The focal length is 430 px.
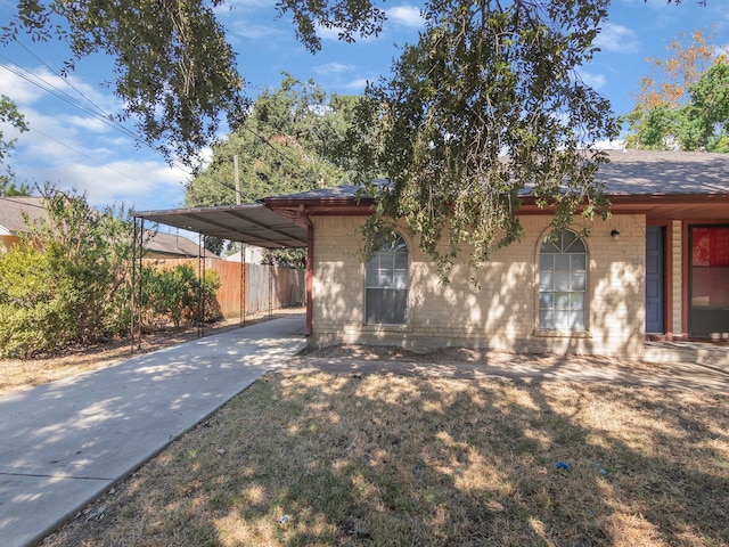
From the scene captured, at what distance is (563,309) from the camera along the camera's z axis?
842cm

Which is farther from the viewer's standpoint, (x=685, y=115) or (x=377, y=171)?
(x=685, y=115)

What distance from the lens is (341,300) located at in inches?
348

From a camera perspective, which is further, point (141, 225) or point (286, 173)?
point (286, 173)

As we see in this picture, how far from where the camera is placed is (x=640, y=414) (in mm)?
4871

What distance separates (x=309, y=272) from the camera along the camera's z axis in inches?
350

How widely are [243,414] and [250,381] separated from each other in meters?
1.50

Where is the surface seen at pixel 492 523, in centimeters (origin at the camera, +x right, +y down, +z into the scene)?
(84, 163, 282)

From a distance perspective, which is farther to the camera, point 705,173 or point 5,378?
point 705,173

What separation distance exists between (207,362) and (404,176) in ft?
16.3

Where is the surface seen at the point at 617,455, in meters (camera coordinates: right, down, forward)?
(2.23, 1.60, 3.79)

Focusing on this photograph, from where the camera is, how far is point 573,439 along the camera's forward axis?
414cm

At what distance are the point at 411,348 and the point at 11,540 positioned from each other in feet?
22.1

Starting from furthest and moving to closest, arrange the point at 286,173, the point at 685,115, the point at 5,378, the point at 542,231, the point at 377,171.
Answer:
the point at 286,173 → the point at 685,115 → the point at 542,231 → the point at 5,378 → the point at 377,171

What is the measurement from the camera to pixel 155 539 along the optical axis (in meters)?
2.62

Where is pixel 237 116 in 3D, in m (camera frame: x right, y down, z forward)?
(-1.82, -2.24, 6.19)

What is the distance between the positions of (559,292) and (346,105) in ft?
63.9

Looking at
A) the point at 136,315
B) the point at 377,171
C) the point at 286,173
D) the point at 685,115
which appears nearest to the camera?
the point at 377,171

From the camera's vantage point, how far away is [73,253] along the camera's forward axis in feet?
28.8

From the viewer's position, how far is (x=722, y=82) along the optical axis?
16203 mm

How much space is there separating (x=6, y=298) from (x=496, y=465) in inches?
335

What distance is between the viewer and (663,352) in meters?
8.04

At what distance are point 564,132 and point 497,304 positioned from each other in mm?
4298
